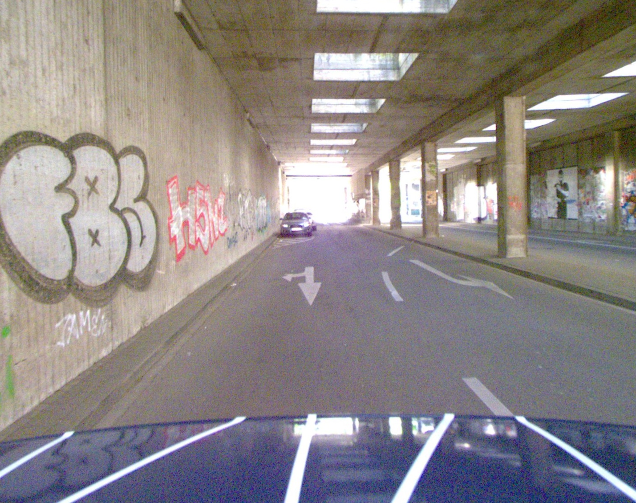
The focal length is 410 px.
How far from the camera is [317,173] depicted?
41846 mm

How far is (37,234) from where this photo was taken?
315cm

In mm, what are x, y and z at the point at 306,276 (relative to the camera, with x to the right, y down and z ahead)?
(-298, 584, 10191)

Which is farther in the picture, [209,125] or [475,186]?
[475,186]

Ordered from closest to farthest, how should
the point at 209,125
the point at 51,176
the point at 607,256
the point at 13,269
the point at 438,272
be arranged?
1. the point at 13,269
2. the point at 51,176
3. the point at 209,125
4. the point at 438,272
5. the point at 607,256

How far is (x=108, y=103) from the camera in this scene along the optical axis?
4.19m

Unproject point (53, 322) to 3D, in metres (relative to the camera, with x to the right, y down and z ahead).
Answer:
(-2.19, 0.58, 3.39)

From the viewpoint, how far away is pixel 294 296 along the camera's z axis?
7.89m

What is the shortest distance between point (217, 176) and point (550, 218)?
2019cm

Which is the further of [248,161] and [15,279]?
[248,161]

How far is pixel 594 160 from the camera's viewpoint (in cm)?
1876

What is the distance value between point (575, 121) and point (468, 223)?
655 inches

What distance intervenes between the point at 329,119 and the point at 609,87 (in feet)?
27.9

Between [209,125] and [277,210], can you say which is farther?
[277,210]

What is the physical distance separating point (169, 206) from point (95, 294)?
2.35 metres

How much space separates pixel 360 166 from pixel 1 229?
3144 centimetres

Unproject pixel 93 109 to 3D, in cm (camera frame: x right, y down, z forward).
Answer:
(-224, -141, 386)

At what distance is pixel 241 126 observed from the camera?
511 inches

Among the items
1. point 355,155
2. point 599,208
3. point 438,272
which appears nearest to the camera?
point 438,272

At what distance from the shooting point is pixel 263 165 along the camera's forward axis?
748 inches

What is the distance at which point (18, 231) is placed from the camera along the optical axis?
9.71 ft

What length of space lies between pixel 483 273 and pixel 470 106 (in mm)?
5460

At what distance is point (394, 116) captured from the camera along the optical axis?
46.4 ft
